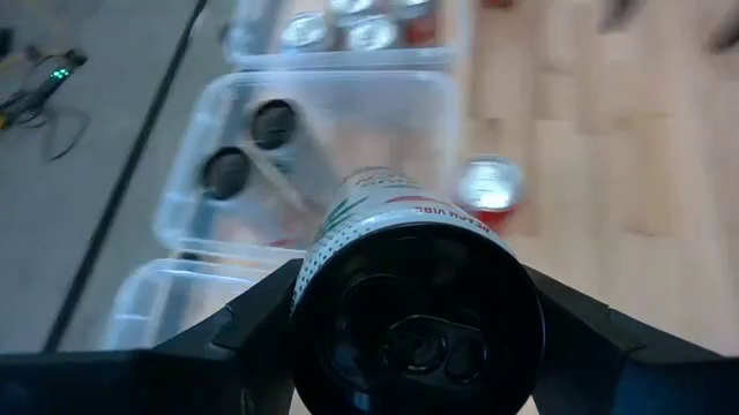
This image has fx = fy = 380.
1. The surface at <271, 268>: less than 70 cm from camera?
yes
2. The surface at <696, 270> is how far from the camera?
37.4 cm
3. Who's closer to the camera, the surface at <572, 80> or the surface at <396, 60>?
the surface at <396, 60>
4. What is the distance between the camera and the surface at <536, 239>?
41.4 cm
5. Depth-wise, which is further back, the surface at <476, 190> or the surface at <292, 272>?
the surface at <476, 190>
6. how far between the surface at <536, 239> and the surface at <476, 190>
14.2 cm
